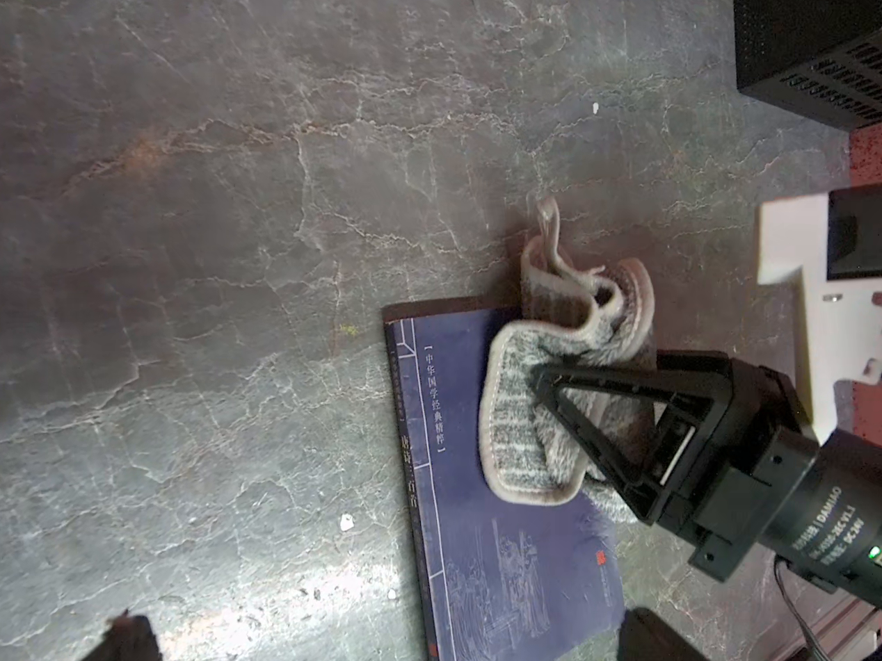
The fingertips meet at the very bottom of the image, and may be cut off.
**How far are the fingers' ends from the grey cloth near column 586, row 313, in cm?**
16.7

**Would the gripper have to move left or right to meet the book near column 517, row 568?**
right

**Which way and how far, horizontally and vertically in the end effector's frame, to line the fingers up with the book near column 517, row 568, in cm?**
7.0 to the right; 11.7 down

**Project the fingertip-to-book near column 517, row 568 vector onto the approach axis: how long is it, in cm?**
11.9

